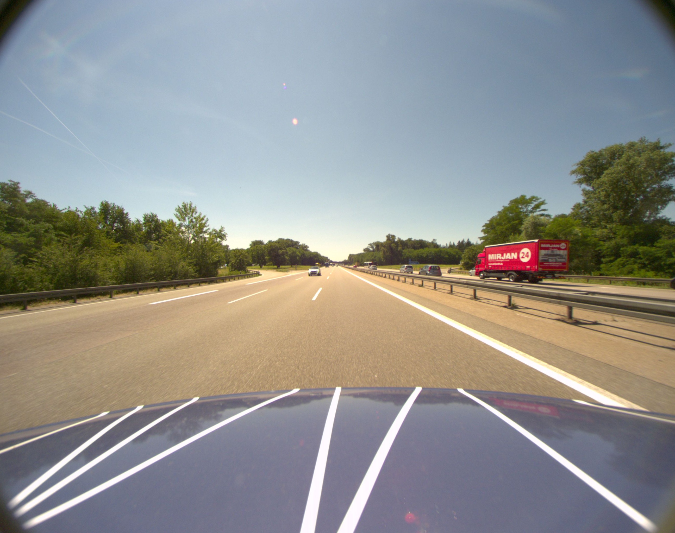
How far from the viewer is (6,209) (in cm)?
2183

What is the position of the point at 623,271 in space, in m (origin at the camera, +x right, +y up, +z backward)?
(30.90, -0.23, -25.75)

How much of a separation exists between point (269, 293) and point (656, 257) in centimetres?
7455

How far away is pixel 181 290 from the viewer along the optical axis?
1953 centimetres

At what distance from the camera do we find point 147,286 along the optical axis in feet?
55.6

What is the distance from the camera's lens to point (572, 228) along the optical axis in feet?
102

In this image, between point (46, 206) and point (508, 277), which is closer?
point (508, 277)

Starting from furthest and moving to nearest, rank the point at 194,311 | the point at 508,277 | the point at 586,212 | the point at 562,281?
the point at 586,212
the point at 508,277
the point at 562,281
the point at 194,311

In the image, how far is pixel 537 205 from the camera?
5095 centimetres

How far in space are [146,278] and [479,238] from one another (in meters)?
68.2

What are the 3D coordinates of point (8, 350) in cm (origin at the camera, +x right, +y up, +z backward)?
(-743, -182, -533)

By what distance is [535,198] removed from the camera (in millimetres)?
52225

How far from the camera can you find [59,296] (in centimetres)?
1147

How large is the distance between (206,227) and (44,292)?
18951 millimetres

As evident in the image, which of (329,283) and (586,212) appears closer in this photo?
(329,283)

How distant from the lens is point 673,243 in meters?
44.9

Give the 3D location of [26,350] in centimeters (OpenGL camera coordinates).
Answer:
(-696, -182, -529)

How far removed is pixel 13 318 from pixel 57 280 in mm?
4678

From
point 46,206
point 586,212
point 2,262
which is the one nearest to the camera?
point 2,262

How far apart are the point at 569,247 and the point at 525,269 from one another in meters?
3.89

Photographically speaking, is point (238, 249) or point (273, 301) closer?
point (273, 301)

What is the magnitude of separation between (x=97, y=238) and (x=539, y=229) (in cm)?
6493

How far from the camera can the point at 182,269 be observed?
24397 millimetres
